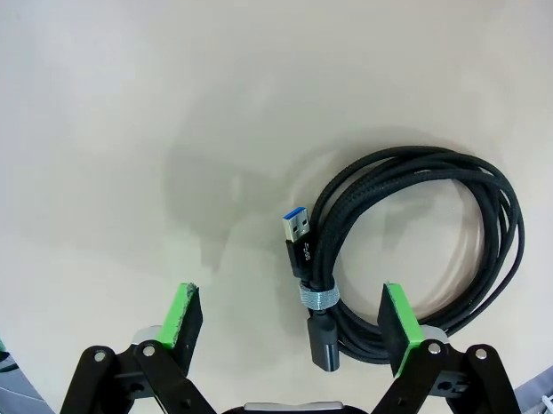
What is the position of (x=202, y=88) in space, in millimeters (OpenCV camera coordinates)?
(-34, -54, 137)

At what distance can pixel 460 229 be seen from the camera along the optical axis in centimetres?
16.7

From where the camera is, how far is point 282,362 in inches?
7.37

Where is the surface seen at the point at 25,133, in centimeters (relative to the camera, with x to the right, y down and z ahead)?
(-13.7, -4.1, 13.5)

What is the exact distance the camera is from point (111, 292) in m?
0.166

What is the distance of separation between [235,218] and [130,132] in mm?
66

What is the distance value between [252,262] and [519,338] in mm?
240

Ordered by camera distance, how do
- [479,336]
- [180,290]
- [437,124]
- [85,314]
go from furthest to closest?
[479,336], [85,314], [437,124], [180,290]

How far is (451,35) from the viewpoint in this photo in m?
0.134

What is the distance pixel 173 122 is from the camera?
14.1 centimetres

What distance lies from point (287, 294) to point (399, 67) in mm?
132

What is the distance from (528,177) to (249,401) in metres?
0.241

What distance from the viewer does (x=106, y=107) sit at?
0.136m

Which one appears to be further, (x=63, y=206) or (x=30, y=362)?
(x=30, y=362)

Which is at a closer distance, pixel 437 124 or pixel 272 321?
pixel 437 124

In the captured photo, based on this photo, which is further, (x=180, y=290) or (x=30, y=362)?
(x=30, y=362)

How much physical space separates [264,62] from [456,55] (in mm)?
100

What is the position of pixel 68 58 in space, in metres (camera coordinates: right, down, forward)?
(-0.105, -0.075, 0.126)

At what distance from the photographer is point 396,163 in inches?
5.65

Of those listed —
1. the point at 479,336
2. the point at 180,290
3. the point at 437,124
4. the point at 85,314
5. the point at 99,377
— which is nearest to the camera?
the point at 99,377

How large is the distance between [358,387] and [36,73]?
28.3 cm

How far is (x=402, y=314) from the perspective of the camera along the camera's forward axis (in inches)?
4.29

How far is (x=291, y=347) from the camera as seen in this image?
184 mm
